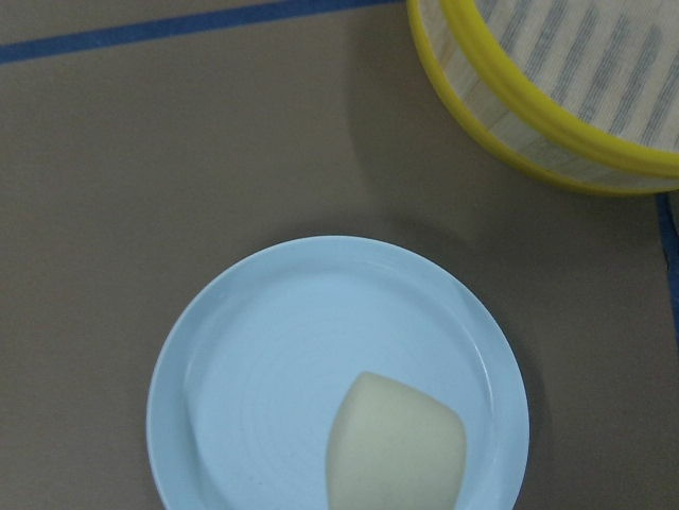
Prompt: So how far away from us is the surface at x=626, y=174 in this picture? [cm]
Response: 20.5

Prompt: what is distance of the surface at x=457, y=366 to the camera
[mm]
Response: 247

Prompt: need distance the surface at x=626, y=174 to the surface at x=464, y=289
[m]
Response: 0.084

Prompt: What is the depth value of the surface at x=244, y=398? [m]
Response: 0.250

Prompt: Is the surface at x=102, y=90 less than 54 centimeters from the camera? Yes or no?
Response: Yes.

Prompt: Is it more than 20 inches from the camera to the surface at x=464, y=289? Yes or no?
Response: No.

